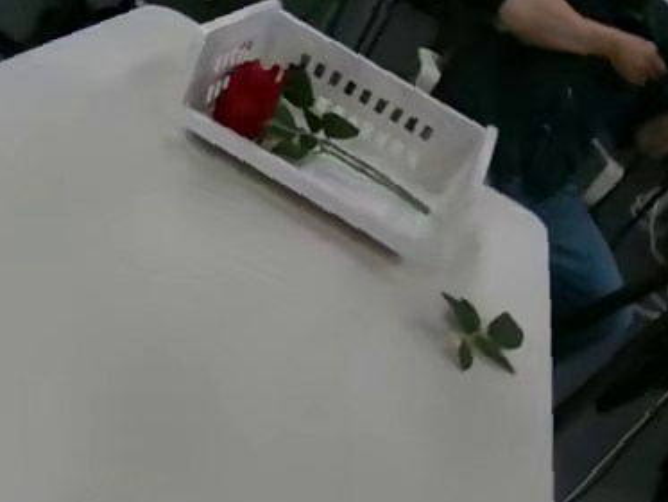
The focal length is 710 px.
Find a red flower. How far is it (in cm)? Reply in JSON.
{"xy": [248, 97], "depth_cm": 81.6}
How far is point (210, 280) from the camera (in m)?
0.667
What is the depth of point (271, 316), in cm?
66.6
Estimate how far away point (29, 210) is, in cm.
63.4
